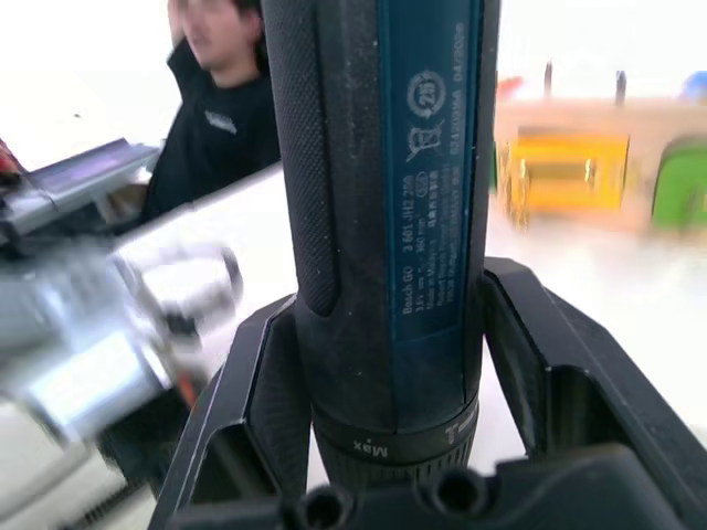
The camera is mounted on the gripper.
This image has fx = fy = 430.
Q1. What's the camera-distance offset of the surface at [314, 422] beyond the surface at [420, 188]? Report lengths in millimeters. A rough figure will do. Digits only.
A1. 26

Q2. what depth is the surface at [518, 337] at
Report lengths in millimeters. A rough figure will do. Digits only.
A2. 65

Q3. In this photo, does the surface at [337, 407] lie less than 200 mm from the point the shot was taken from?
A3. Yes

